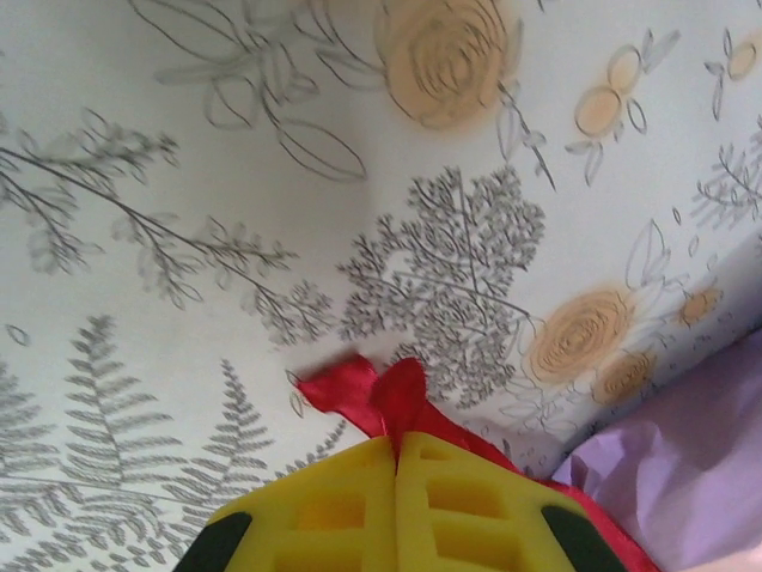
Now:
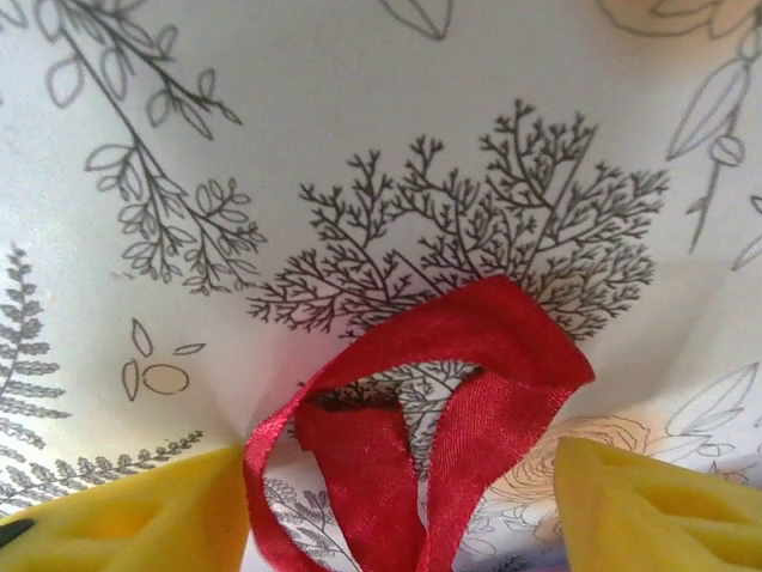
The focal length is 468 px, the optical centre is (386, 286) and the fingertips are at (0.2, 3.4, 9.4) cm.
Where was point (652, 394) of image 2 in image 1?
[599, 270]
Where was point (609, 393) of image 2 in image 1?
[570, 283]
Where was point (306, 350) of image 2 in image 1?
[378, 343]
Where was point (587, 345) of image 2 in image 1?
[534, 264]
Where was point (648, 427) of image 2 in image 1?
[615, 290]
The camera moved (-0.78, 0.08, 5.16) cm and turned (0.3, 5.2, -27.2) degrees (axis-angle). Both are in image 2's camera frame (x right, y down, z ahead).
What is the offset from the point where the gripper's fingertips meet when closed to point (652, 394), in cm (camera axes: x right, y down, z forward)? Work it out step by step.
Same point in image 1: (599, 270)
Lens distortion: small
With the camera's turn undone = (599, 270) rotated by (-0.3, -5.2, 27.2) degrees = (535, 359)
Shift in x = 535 - 652 = -117 px
Pixels from centre = 535 - 386 = 149 px
Depth = (focal length · move right - pixels from centre · move ahead) / shift = (468 · (-0.78) - 149 · 5.16) / (-117) = (-365.04 - 768.84) / (-117) = -1133.88 / (-117) = 9.7 cm
Right of the camera = (x - centre x) · depth / focal length = (652 - 386) · 9.7 / 468 = 5.5 cm
Down from the camera = (y - centre y) · depth / focal length = (394 - 286) · 9.7 / 468 = 2.2 cm
Offset = (right, down, depth) - fingertips = (5.5, 2.2, 9.7) - (0.2, 3.4, 9.4) = (5.3, -1.2, 0.3) cm
Is that point where the fingertips would close? no
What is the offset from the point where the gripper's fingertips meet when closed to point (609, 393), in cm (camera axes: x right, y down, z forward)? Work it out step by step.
Same point in image 1: (570, 283)
Lens distortion: small
With the camera's turn undone = (570, 283) rotated by (-0.3, -5.2, 27.2) degrees = (505, 358)
Shift in x = 505 - 609 = -104 px
Pixels from centre = 505 - 386 = 119 px
Depth = (focal length · move right - pixels from centre · move ahead) / shift = (468 · (-0.78) - 119 · 5.16) / (-104) = (-365.04 - 614.04) / (-104) = -979.08 / (-104) = 9.4 cm
Right of the camera = (x - centre x) · depth / focal length = (609 - 386) · 9.4 / 468 = 4.5 cm
Down from the camera = (y - centre y) · depth / focal length = (393 - 286) · 9.4 / 468 = 2.1 cm
Offset = (right, down, depth) - fingertips = (4.5, 2.1, 9.4) - (0.2, 3.4, 9.4) = (4.3, -1.3, 0.0) cm
Is that point where the fingertips would close? maybe
